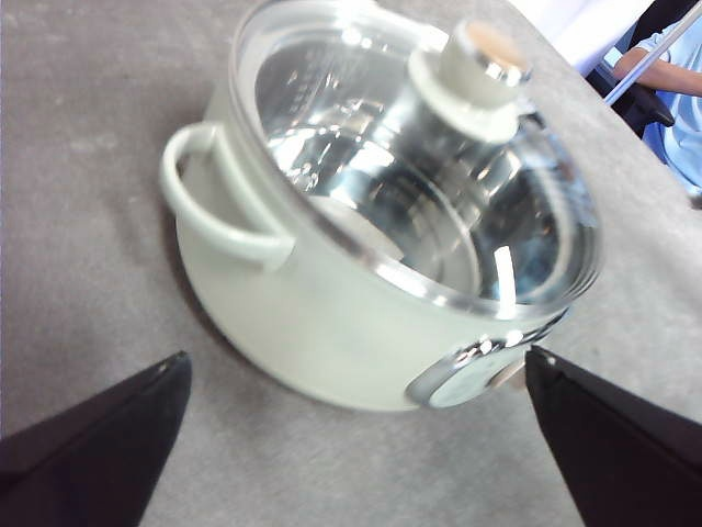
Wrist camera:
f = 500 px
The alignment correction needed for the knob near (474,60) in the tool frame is 2.2 inches right and 3.1 inches up.
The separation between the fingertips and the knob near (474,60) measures 6.8 inches.
